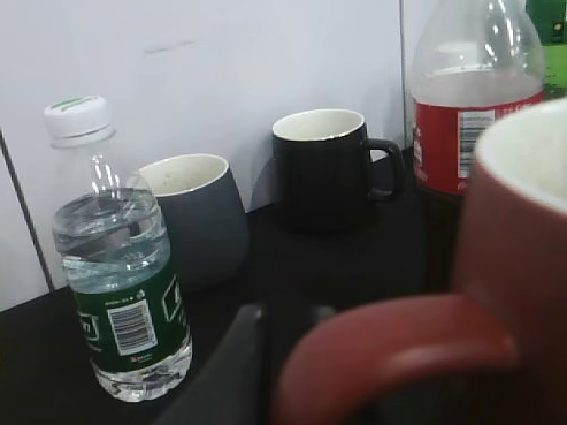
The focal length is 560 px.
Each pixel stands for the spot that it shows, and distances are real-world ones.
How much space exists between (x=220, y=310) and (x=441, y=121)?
20.5 cm

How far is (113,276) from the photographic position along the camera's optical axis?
28.8 centimetres

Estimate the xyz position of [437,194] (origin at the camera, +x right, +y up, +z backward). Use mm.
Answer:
(72, 9, -267)

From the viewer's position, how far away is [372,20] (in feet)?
1.77

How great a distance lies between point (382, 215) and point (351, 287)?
0.341 feet

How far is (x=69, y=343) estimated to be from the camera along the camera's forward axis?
14.84 inches

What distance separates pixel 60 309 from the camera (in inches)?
16.36

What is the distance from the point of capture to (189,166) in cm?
45.1

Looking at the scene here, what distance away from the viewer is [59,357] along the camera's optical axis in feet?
1.20

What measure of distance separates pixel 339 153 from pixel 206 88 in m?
0.13

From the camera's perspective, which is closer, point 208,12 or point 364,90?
point 208,12

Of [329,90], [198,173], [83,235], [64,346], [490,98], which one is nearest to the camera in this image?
[490,98]

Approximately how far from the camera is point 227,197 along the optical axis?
40.4 cm

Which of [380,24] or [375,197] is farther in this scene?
[380,24]

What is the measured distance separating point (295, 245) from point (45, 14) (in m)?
0.25

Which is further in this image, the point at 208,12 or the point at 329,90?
the point at 329,90

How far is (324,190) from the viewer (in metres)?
0.44

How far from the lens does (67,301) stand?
42.4 cm

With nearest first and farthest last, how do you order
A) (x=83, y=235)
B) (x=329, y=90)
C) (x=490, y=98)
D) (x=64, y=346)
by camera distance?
(x=490, y=98) → (x=83, y=235) → (x=64, y=346) → (x=329, y=90)

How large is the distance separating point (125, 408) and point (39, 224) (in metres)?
0.18

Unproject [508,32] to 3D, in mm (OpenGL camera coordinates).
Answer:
(97, 77, -244)

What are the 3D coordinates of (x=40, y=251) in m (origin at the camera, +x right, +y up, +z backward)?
(-0.187, -0.030, -0.437)

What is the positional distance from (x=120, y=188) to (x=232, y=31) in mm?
233
